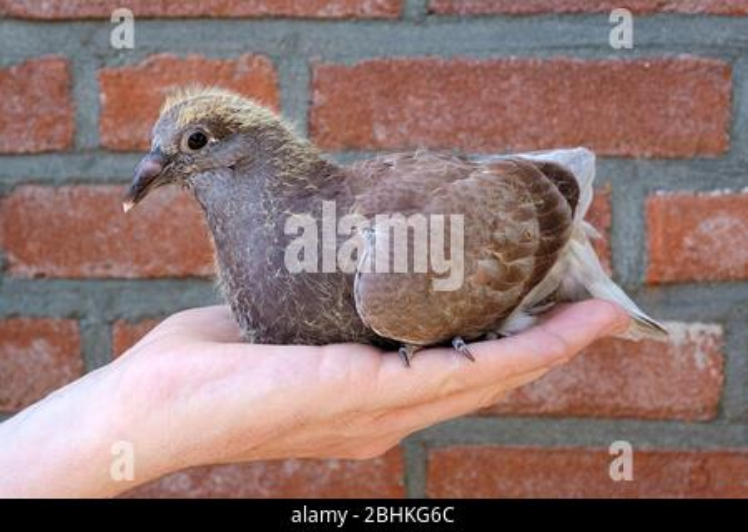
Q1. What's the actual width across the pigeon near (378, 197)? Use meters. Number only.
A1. 0.080

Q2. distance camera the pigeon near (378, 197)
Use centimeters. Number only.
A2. 60.1

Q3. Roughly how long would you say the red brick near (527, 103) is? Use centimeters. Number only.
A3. 19.4

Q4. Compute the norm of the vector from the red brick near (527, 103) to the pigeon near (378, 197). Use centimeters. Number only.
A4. 11.7

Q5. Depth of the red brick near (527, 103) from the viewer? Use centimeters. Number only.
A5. 68.2

